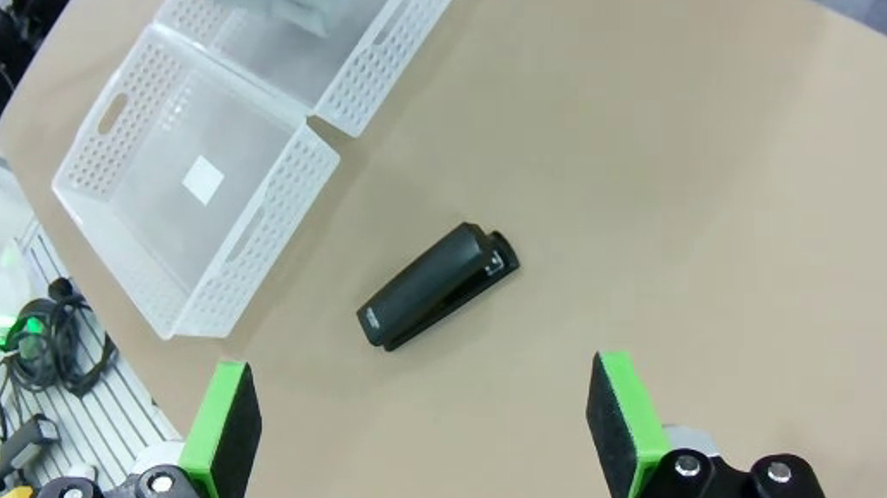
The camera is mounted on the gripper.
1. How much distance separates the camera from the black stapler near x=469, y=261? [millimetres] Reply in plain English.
From where the picture was taken, the black stapler near x=469, y=261 is about 417 millimetres away.
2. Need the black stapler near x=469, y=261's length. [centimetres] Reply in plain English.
Lengthwise, the black stapler near x=469, y=261 comes in at around 11.9 centimetres.
